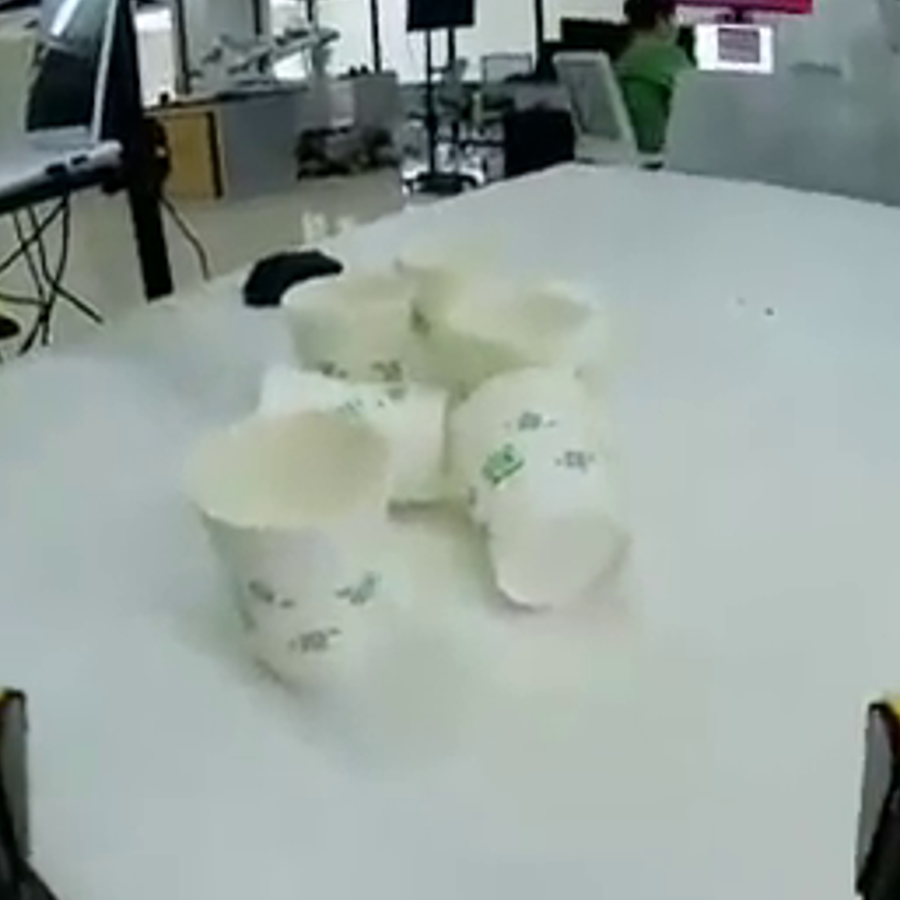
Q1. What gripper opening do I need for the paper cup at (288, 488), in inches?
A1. 2.2in

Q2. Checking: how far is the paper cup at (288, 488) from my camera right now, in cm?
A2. 25.6cm

